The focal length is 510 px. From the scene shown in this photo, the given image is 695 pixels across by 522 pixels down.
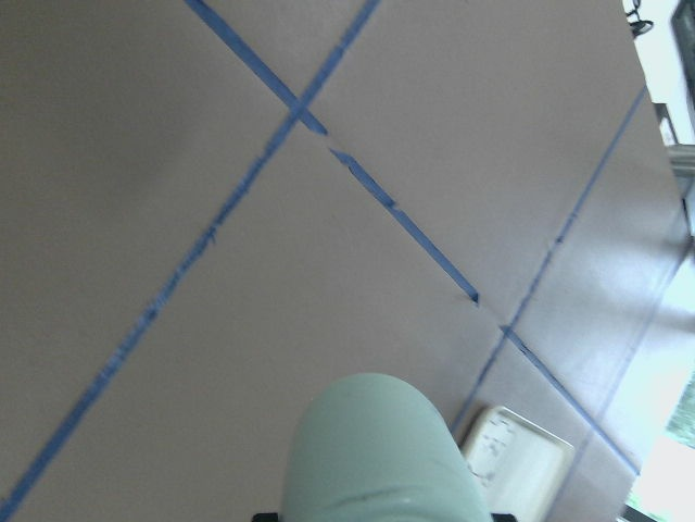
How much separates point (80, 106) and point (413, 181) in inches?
12.16

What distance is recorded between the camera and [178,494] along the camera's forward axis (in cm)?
43.0

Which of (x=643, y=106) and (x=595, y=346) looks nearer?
(x=643, y=106)

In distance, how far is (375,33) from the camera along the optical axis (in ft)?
1.43

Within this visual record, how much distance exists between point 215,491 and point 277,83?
0.35 metres

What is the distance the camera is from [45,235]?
0.30m

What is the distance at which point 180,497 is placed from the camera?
16.99 inches

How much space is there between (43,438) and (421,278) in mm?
355

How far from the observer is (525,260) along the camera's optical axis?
0.60 meters

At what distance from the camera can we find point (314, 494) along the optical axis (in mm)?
154

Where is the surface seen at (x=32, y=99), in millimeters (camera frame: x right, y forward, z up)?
(-173, 276, 90)

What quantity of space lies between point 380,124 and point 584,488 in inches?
27.41

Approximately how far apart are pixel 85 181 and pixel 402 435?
0.836 ft

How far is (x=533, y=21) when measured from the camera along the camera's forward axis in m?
0.56

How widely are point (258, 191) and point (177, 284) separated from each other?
95mm

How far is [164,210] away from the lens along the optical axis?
1.143ft

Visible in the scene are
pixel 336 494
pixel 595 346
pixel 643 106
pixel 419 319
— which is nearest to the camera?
pixel 336 494

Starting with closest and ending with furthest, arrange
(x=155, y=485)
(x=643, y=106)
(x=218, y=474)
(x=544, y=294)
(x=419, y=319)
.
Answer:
1. (x=155, y=485)
2. (x=218, y=474)
3. (x=419, y=319)
4. (x=544, y=294)
5. (x=643, y=106)

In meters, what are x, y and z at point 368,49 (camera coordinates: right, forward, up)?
(0.018, 0.437, 0.185)

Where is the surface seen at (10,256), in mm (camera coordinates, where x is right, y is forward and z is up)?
(-195, 291, 5)

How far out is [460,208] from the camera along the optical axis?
1.779 ft

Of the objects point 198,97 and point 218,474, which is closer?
point 198,97

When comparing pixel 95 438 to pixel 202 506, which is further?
pixel 202 506
